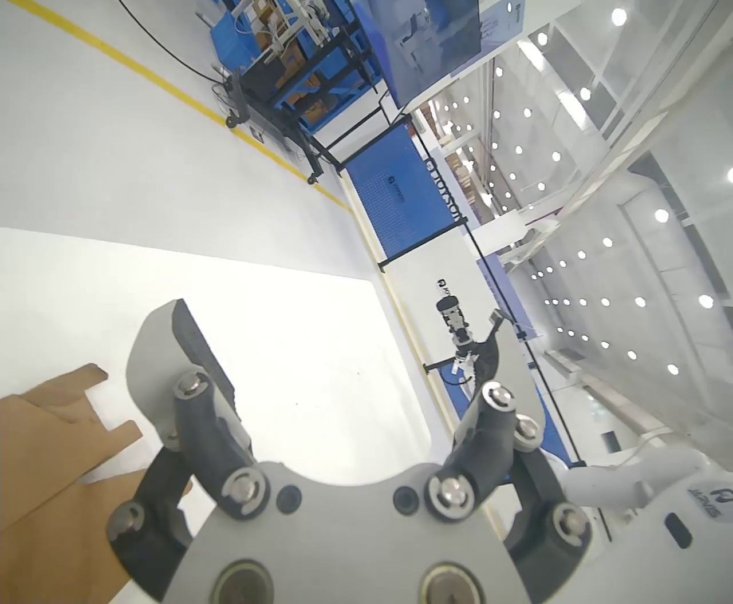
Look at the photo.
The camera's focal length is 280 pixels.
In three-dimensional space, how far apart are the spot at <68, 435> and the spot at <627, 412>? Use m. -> Straight line: 7.452 metres.
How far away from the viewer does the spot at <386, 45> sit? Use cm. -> 183.5 centimetres.
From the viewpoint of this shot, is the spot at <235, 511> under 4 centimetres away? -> No.
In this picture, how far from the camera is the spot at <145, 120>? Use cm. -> 117.1 centimetres, roughly.
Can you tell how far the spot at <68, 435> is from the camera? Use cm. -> Looks like 17.8 centimetres.
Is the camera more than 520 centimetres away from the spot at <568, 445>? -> No.
